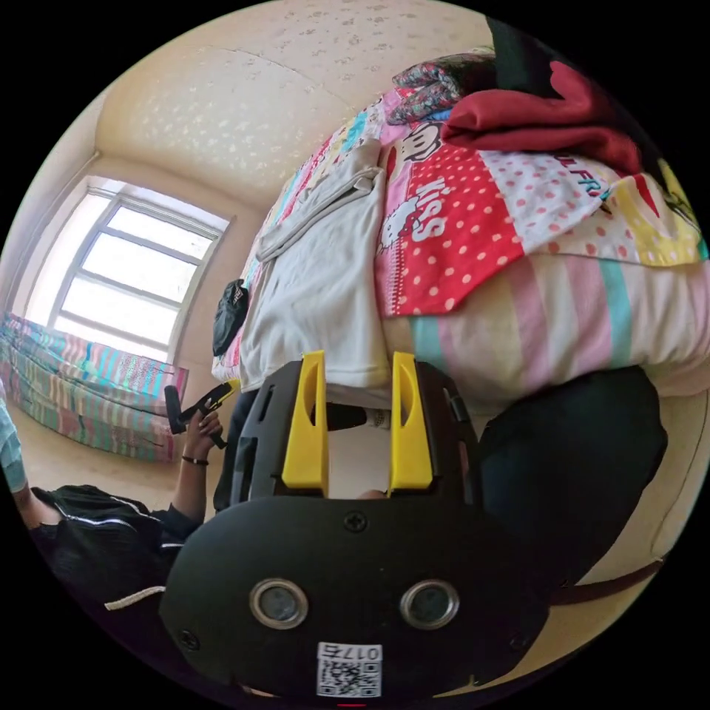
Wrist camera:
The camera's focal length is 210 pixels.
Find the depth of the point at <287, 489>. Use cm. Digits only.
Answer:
5.8
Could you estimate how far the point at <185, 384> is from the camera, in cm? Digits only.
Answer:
110.8
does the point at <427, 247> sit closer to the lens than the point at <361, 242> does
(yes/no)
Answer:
Yes
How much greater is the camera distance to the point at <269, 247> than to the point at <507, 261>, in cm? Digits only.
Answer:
42.2
